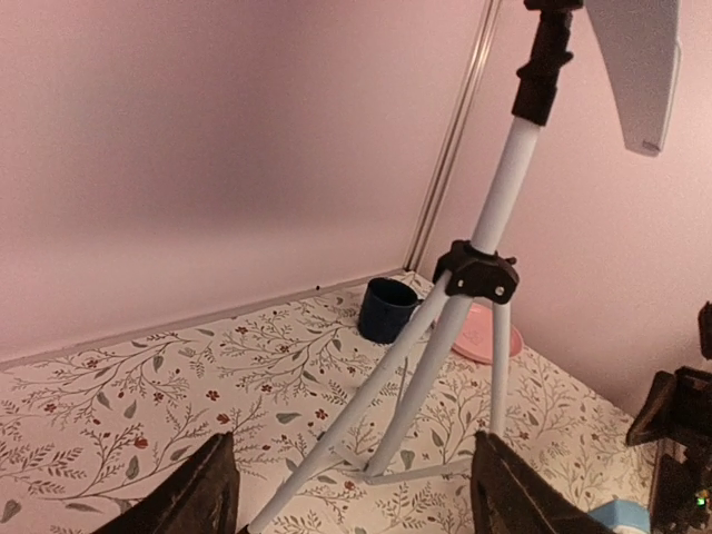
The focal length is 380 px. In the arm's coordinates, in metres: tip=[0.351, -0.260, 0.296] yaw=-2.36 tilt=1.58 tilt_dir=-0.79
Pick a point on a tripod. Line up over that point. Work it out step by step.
Tripod: pixel (471, 272)
Spot straight below the gripper: below the image
Gap right in the image ≈ 0.079 m
Gap up in the image ≈ 0.152 m
Image right, in the arm's axes = (cos(yaw), sin(yaw)) = (cos(-2.36), sin(-2.36)) = (-0.710, -0.704)
Image up, in the arm's axes = (-sin(yaw), cos(yaw)) = (0.704, -0.710)
Move = gap right × image right + gap up × image up = 0.079 × (-0.710, -0.704) + 0.152 × (0.704, -0.710) = (0.051, -0.164) m
New position = tip + move = (0.351, -0.260) + (0.051, -0.164) = (0.402, -0.424) m
Length of the move = √(0.051² + (-0.164)²) = 0.172 m
Already lined up (within 0.02 m)? 0.172 ≥ 0.02, so no
